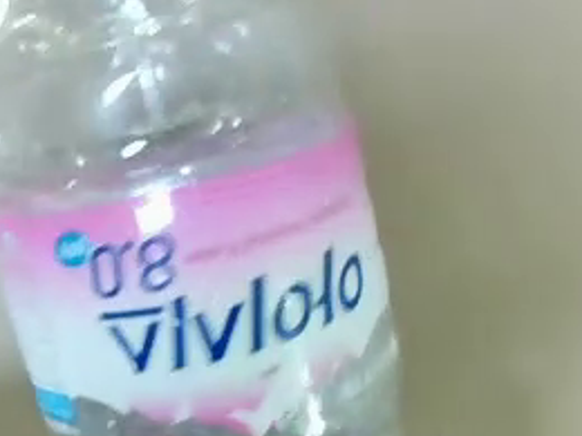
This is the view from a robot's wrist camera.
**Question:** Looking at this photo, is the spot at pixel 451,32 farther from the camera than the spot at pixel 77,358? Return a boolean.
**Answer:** True

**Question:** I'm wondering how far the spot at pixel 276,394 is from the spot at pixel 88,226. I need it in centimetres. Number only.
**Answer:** 3.3

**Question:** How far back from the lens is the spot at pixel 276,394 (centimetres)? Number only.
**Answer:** 10.8

